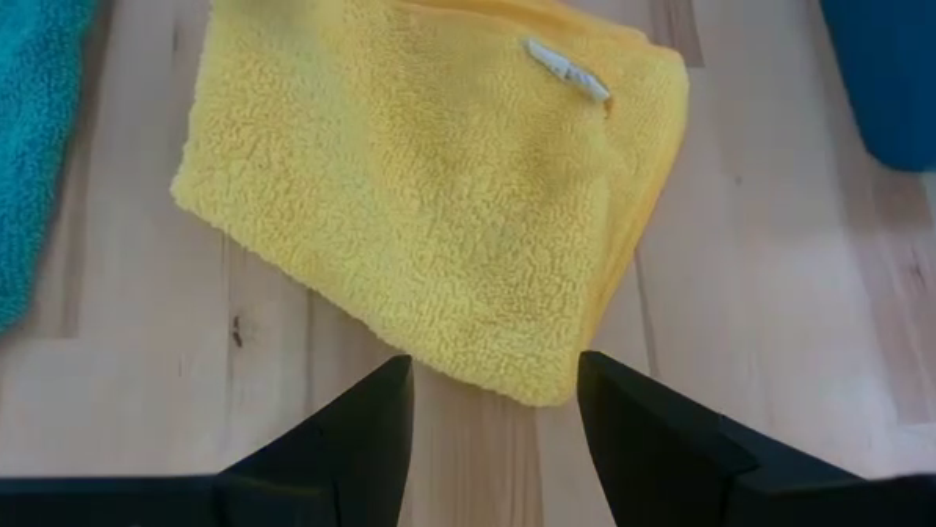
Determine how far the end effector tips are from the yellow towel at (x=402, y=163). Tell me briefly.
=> roughly 0.096 m
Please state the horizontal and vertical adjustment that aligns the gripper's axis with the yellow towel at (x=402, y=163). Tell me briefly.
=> Shift 0.026 m to the left and 0.035 m up.
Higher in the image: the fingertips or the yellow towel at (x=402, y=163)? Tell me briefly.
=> In the image, the yellow towel at (x=402, y=163) appears higher than the fingertips.
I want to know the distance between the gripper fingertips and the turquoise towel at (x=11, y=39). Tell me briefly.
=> Around 0.207 m, I'd say.
